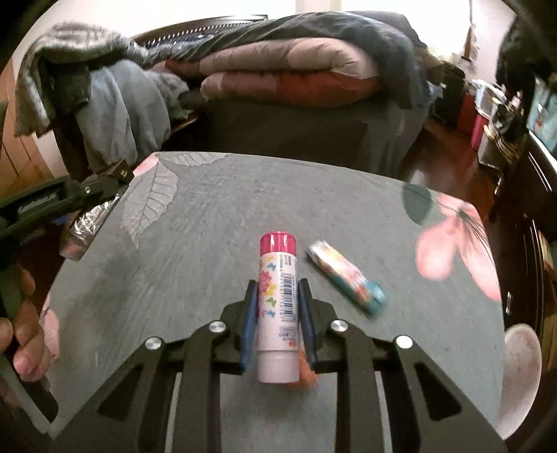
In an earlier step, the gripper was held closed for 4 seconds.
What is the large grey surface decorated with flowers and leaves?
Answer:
A table top
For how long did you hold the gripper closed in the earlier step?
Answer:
I held the gripper closed for 4 seconds.
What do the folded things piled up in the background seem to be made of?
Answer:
Soft fabric
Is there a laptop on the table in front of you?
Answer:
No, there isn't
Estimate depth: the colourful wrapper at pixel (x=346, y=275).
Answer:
Estimated at 16.4 cm.
